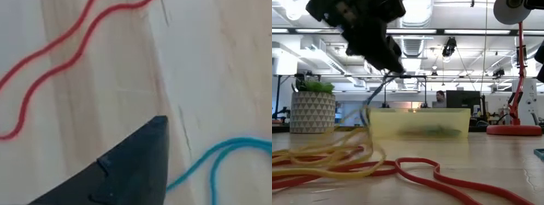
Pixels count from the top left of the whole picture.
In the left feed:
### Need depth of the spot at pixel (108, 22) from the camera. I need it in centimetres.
Approximately 23.9 centimetres.

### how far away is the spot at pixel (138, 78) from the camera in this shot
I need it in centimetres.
Approximately 21.9 centimetres.

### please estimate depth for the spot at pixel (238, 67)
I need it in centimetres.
Approximately 19.5 centimetres.

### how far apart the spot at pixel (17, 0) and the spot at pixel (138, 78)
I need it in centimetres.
Approximately 12.2 centimetres.

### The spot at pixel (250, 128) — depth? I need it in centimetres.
Approximately 18.4 centimetres.

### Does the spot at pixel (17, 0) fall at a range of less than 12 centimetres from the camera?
No.

